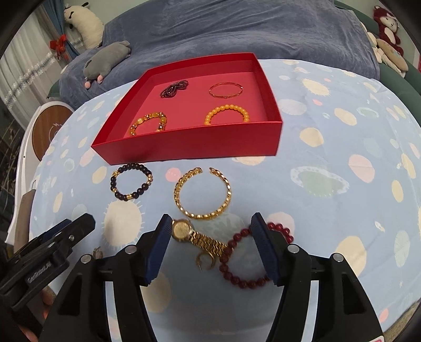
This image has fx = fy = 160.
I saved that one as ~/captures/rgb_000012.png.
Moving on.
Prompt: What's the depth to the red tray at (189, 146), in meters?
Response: 0.174 m.

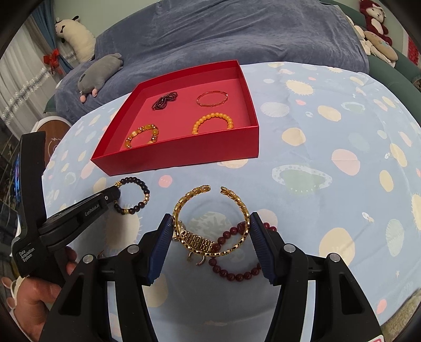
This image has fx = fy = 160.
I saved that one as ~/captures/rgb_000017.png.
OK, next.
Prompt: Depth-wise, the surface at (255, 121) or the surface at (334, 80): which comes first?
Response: The surface at (255, 121).

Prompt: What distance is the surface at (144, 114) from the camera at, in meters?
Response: 0.317 m.

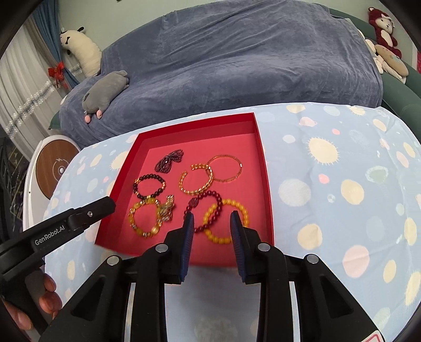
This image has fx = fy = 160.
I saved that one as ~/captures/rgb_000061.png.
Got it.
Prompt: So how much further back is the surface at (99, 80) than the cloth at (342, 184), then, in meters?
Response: 0.637 m.

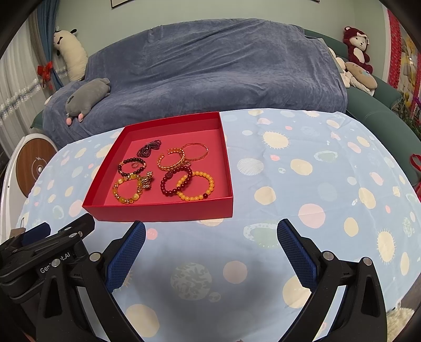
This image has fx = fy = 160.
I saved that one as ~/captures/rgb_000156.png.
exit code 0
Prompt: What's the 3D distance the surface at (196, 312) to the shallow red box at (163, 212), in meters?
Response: 0.139 m.

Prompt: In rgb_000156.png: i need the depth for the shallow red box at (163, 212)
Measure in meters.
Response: 0.208 m.

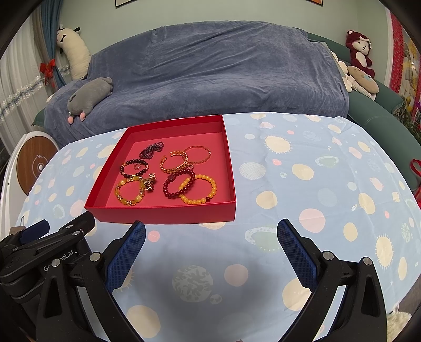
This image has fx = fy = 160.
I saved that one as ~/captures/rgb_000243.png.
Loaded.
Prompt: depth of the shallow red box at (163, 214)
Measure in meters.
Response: 0.210 m.

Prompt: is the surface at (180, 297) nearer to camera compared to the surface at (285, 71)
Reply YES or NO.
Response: YES.

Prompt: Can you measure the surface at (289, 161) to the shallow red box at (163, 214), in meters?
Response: 0.256 m.

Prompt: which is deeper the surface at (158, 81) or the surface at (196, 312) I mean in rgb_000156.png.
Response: The surface at (158, 81).

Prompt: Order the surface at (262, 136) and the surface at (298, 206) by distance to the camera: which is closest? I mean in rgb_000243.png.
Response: The surface at (298, 206).

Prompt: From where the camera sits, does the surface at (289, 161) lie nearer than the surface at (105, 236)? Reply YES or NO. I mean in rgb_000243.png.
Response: NO.

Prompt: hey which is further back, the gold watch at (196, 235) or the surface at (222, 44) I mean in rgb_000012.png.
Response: The surface at (222, 44).

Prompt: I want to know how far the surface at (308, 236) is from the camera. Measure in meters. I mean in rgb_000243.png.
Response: 0.196 m.

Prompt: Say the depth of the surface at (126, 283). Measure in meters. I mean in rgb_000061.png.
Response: 0.061 m.

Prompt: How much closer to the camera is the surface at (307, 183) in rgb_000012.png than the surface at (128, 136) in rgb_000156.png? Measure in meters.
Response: 0.222 m.

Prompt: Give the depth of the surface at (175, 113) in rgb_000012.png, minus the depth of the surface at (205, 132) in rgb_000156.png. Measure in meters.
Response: -0.127 m.

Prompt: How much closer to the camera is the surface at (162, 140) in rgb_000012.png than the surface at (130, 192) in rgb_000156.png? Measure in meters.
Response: 0.111 m.

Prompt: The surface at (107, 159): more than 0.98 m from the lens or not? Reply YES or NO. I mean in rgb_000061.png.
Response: NO.

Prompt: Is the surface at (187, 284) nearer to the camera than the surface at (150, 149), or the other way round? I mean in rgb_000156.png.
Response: The surface at (187, 284).

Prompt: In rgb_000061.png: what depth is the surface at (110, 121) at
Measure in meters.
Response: 0.836 m.

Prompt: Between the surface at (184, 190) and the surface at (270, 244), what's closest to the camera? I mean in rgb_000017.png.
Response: The surface at (270, 244).

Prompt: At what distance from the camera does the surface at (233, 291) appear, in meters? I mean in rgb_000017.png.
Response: 0.122 m.

